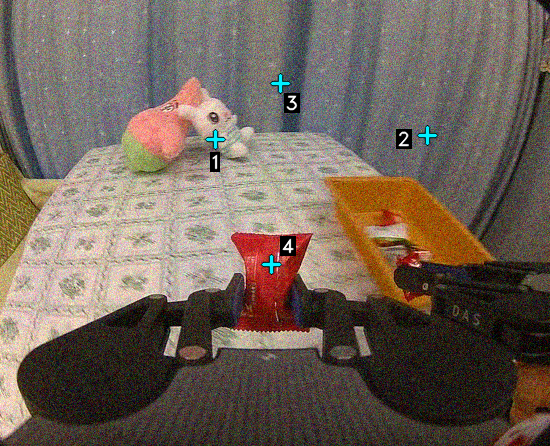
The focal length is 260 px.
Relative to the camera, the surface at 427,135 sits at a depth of 81.2 cm.
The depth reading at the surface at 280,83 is 70.6 cm.
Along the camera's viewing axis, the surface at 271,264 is 13.7 cm out.
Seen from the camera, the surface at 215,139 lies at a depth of 56.5 cm.
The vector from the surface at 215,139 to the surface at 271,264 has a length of 48.9 cm.
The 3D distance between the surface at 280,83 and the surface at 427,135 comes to 59.0 cm.
